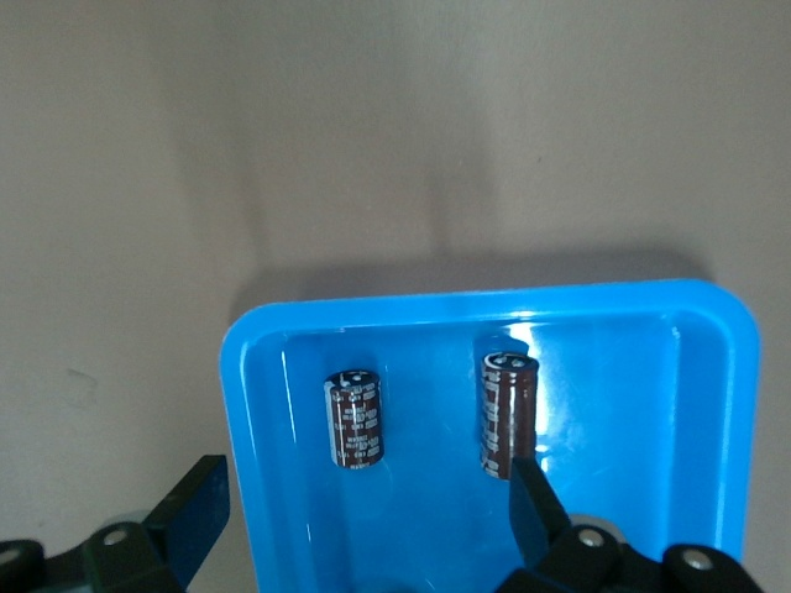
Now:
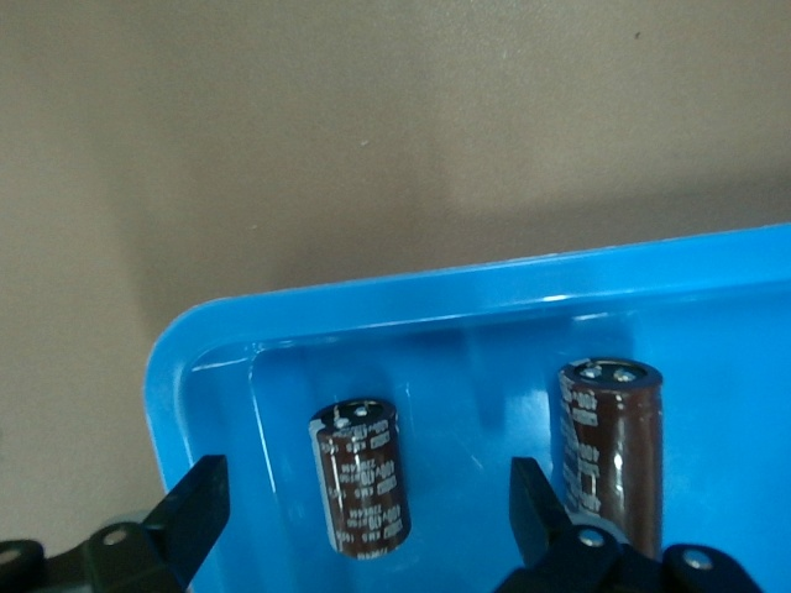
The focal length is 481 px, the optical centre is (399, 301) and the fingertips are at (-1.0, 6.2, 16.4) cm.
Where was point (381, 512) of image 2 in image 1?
[367, 439]
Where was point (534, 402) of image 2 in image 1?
[467, 377]
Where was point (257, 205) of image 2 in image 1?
[295, 241]
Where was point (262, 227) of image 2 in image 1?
[297, 255]
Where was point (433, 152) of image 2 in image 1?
[413, 217]
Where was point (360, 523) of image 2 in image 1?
[353, 445]
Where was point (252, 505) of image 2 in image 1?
[280, 435]
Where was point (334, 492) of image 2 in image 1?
[338, 426]
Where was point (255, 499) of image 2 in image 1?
[282, 431]
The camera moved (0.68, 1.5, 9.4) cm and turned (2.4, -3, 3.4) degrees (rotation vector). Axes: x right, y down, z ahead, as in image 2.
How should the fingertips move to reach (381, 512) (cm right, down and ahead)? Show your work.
Match in image 1: (367, 439)
Lens distortion: small
Without the rotation = (367, 439) rotated by (-2.4, 3, -3.4) degrees = (401, 462)
Shift in y = 462 - 512 = -50 px
Pixels from centre = 462 - 301 = 161 px
Depth = (focal length * move down - pixels from centre * move ahead) / shift = (481 * 1.5 - 161 * 9.4) / (-50) = (721.5 - 1513.4) / (-50) = -791.9 / (-50) = 15.8 cm
Right of the camera = (x - centre x) * depth / focal length = (381 - 399) * 15.8 / 481 = -0.6 cm
Down from the camera = (y - centre y) * depth / focal length = (512 - 301) * 15.8 / 481 = 6.9 cm
Offset = (right, down, depth) - fingertips = (-0.6, 6.9, 15.8) - (-1.0, 6.2, 16.4) = (0.4, 0.7, -0.6) cm
Between the fingers? yes
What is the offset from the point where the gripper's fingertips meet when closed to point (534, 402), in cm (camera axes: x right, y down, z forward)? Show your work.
Match in image 1: (467, 377)
Lens distortion: small
Without the rotation = (467, 377) rotated by (-2.4, 3, -3.4) degrees = (499, 394)
Shift in x = 499 - 534 = -35 px
Pixels from centre = 499 - 399 = 100 px
Depth = (focal length * move right - pixels from centre * move ahead) / shift = (481 * 0.68 - 100 * 9.4) / (-35) = (327.08 - 940) / (-35) = -612.92 / (-35) = 17.5 cm
Right of the camera = (x - centre x) * depth / focal length = (534 - 399) * 17.5 / 481 = 4.9 cm
Down from the camera = (y - centre y) * depth / focal length = (402 - 301) * 17.5 / 481 = 3.7 cm
Offset = (right, down, depth) - fingertips = (4.9, 3.7, 17.5) - (-1.0, 6.2, 16.4) = (5.9, -2.5, 1.1) cm
Between the fingers? no
